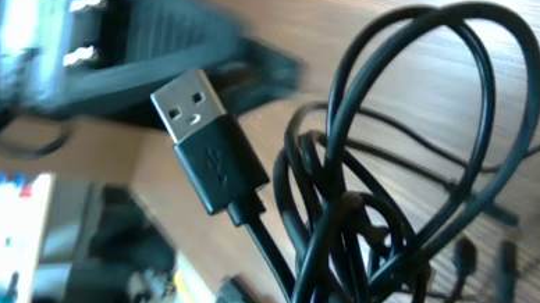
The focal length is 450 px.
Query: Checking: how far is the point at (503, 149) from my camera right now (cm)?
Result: Maybe 33.2 centimetres.
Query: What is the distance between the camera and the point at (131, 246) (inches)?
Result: The camera is 94.6 inches from the point at (131, 246).
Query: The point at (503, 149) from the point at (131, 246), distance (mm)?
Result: ~2315 millimetres
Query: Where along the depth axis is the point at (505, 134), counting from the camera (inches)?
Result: 13.1 inches from the camera.
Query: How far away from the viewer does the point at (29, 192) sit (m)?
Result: Maybe 2.012 metres.
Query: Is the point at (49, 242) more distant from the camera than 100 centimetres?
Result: Yes.
